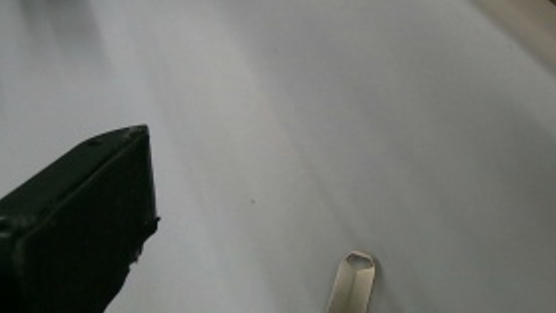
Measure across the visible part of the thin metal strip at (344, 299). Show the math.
Actual span ≈ 1.2 cm
Endpoints: (331, 296), (368, 306)
Apparent span = √((368 − 331)² + (306 − 296)²) = 38 px
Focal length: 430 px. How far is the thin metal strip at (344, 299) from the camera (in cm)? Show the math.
Distance = focal length × actual span ÷ apparent span = 430 × 1.2 ÷ 38 = 13.6 cm
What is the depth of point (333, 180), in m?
0.166
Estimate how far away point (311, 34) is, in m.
0.207
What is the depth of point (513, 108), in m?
0.172
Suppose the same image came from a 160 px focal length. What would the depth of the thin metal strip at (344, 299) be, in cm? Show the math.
Distance = focal length × actual span ÷ apparent span = 160 × 1.2 ÷ 38 = 5.1 cm
